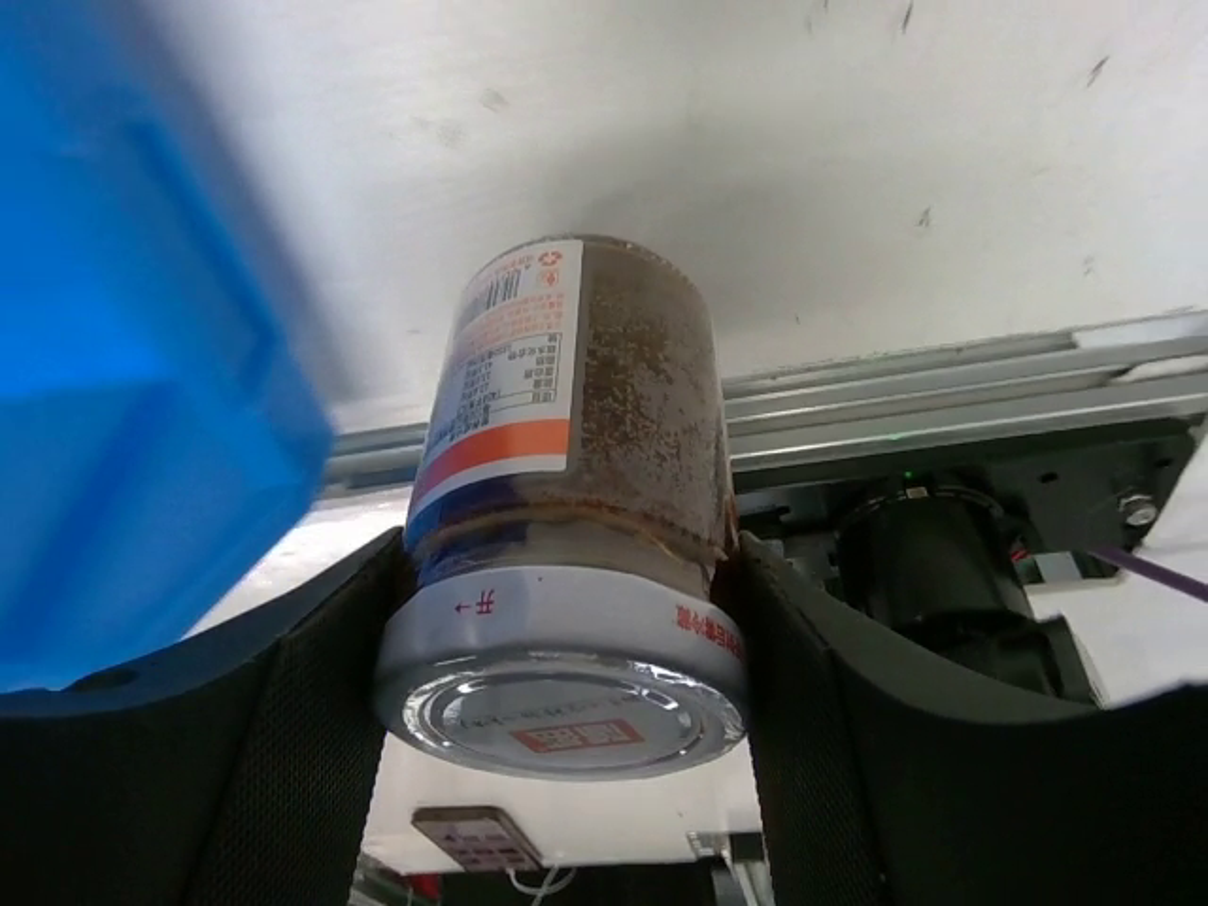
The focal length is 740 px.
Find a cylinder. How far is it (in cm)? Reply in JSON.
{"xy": [559, 650], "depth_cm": 9.8}
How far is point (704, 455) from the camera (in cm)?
13.3
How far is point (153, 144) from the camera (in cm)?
16.5
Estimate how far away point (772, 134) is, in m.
0.19
